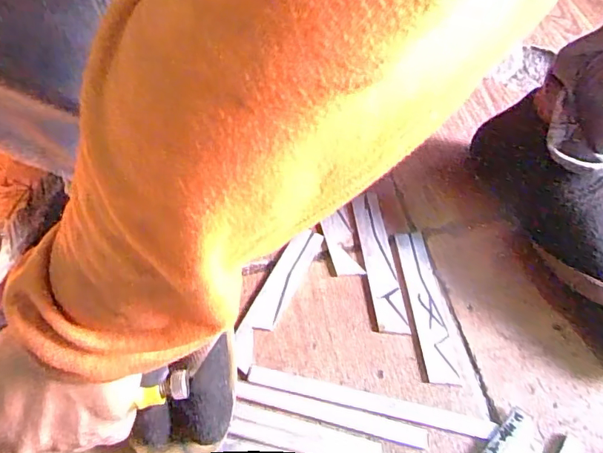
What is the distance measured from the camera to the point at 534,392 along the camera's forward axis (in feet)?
1.205

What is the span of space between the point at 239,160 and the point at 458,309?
13.01 inches

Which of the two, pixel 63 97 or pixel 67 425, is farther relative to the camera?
pixel 67 425

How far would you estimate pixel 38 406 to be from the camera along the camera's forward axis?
0.857ft

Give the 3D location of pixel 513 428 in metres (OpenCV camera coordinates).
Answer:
(0.152, 0.144, 0.351)

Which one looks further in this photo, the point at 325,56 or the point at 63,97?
the point at 63,97

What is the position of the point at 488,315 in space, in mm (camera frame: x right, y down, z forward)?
(153, 73, 402)

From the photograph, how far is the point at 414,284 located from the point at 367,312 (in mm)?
47

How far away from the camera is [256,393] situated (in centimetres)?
36.6

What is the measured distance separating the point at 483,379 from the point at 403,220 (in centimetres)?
14.8

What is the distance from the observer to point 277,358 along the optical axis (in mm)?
383

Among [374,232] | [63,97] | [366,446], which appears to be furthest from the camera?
[374,232]

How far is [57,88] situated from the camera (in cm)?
23.7

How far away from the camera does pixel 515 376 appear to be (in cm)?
37.4

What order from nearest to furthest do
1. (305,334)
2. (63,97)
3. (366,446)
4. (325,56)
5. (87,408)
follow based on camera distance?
(325,56), (63,97), (87,408), (366,446), (305,334)

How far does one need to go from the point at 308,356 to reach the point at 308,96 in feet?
1.011

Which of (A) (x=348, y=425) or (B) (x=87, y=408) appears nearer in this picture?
(B) (x=87, y=408)

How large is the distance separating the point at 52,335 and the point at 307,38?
0.188 meters

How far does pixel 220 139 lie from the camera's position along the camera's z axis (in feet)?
0.366

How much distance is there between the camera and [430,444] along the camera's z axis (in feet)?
1.150

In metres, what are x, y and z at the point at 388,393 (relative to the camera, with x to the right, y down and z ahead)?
(0.065, 0.125, 0.369)

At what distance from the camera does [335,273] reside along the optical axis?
416 millimetres
